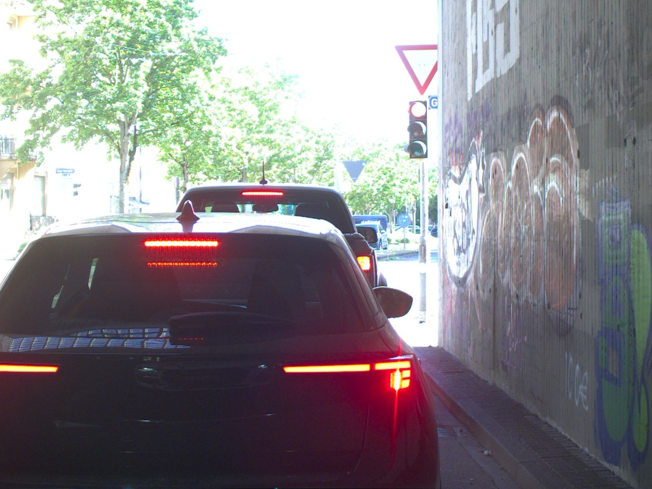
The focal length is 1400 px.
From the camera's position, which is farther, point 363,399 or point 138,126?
point 138,126

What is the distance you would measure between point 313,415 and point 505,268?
7.83m

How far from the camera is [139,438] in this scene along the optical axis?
4.30 m

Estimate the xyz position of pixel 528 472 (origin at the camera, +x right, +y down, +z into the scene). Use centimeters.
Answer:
(118, 133, 819)

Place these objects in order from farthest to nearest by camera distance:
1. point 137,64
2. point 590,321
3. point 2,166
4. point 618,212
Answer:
point 2,166
point 137,64
point 590,321
point 618,212

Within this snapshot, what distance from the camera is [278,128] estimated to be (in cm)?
7735

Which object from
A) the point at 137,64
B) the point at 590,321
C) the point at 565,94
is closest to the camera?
the point at 590,321

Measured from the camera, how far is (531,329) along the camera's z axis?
10767mm

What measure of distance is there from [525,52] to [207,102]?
45565 millimetres

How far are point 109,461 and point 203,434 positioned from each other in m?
0.30

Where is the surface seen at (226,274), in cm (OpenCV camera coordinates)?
(-35, 11, 495)

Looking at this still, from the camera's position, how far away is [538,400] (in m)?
10.4

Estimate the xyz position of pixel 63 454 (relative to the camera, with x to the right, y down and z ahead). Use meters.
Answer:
(-0.81, 0.64, 4.29)

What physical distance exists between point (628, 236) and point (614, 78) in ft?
3.08

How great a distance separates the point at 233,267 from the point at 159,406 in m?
0.71

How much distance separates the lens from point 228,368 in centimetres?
420

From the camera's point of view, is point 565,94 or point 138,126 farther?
point 138,126

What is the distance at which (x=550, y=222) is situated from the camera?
10.1 metres

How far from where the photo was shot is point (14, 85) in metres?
61.7

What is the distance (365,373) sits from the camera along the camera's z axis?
14.4ft

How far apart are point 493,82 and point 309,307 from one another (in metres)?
8.37

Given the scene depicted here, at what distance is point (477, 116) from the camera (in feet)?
45.1

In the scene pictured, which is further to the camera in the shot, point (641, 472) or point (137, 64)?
point (137, 64)
